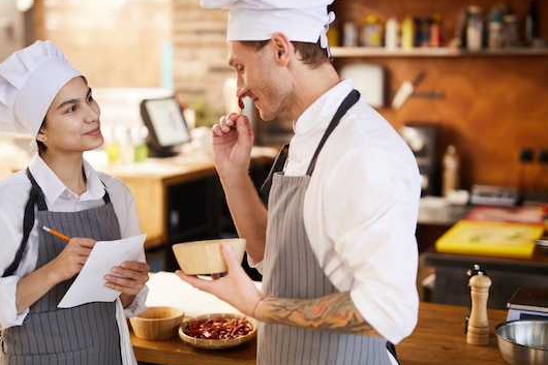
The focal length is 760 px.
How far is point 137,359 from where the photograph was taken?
225cm

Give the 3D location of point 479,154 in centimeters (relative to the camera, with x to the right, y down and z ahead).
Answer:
(161, -22, 599)

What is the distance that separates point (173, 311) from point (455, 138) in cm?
413

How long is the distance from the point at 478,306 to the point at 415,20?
405 centimetres

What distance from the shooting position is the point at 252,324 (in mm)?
2318

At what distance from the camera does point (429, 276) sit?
14.7 ft

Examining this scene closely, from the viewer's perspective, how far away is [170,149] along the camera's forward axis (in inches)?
215

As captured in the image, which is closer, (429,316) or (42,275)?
(42,275)

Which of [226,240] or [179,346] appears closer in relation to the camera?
[226,240]

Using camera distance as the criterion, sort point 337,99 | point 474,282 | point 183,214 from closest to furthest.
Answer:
point 337,99, point 474,282, point 183,214

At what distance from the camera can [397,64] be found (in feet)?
20.2

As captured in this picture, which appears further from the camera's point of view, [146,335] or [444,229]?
[444,229]

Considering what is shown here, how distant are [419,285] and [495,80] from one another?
83.8 inches

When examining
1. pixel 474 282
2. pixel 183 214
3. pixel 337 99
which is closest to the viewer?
pixel 337 99

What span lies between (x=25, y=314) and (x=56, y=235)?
218 millimetres

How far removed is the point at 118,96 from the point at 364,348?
20.7 ft

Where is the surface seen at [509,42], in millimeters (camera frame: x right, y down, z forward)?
(1738, -1032, 5643)

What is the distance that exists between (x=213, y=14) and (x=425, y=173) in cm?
209

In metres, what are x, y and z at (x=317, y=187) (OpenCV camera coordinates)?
(0.09, 0.01, 1.60)

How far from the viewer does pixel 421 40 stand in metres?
5.90

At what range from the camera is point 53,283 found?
192 cm

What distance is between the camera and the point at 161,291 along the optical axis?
2819 millimetres

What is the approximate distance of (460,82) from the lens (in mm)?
6008
